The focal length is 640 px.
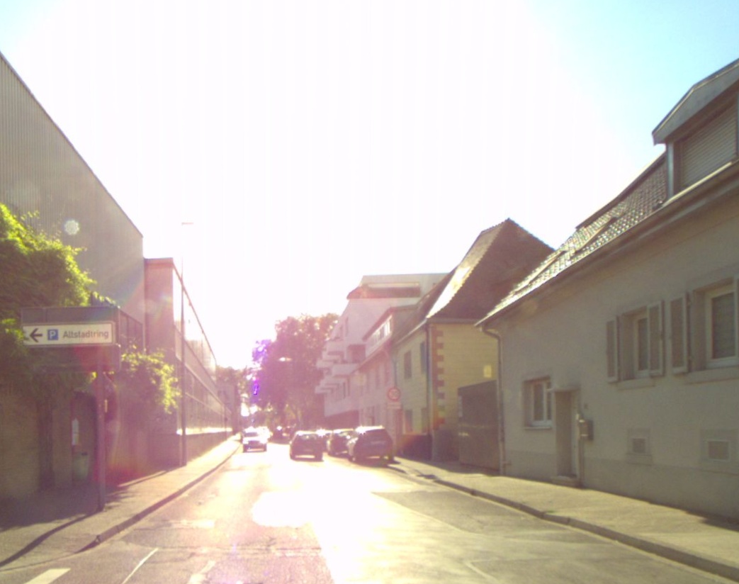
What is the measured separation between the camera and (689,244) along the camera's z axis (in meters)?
11.4

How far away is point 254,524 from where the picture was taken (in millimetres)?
10529

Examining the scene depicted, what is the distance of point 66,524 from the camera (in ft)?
31.6

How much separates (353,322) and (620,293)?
47.5 metres

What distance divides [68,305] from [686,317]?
36.4ft

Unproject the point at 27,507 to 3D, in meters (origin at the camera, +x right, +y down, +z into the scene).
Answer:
(-6.86, 4.18, 11.42)

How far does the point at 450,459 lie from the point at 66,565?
21.2 m

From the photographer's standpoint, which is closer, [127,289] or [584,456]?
[584,456]

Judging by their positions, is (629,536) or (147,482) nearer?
(629,536)

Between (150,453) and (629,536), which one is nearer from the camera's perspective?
(629,536)

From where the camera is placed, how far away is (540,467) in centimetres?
1687

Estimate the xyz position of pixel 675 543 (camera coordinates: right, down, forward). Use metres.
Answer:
(3.80, 3.21, 8.50)

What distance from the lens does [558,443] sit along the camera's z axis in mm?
15730

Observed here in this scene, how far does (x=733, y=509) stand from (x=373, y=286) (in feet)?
183

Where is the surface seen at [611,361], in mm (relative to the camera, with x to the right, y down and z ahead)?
(4500, 1446, 13488)

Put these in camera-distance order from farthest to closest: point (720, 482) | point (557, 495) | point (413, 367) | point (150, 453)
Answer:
point (413, 367), point (150, 453), point (557, 495), point (720, 482)

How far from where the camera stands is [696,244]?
442 inches

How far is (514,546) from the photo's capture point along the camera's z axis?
8.55m

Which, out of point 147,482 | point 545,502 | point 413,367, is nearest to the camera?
point 545,502

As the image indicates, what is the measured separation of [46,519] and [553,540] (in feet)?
26.8

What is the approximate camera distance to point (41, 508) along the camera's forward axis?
37.4ft

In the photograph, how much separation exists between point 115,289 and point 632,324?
14.8 metres

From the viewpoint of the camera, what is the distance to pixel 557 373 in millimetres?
16177
